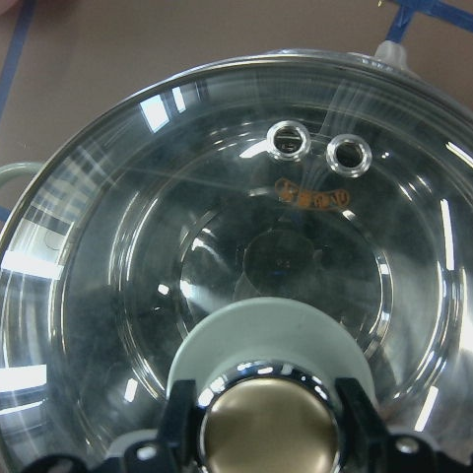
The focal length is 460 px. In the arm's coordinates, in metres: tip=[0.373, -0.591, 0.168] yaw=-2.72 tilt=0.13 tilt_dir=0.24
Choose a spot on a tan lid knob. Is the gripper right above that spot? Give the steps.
Tan lid knob: pixel (272, 434)
Going straight down, the gripper lands at: (264, 404)
Gap right in the picture ≈ 0.004 m
Gap up in the picture ≈ 0.005 m (measured parallel to the ground, though from here the point appears below the landing spot)
Picture right, in the arm's axes = (cos(yaw), sin(yaw)) = (cos(-2.72), sin(-2.72)) = (-0.912, -0.409)
Picture up, in the arm's axes = (-sin(yaw), cos(yaw)) = (0.409, -0.912)
Move = gap right × picture right + gap up × picture up = 0.004 × (-0.912, -0.409) + 0.005 × (0.409, -0.912) = (-0.002, -0.006) m
Goal = tip + move = (0.373, -0.591) + (-0.002, -0.006) = (0.371, -0.597) m
Distance to move = √((-0.002)² + (-0.006)²) = 0.006 m
Lined up (within 0.02 m)? 0.006 < 0.02, so yes
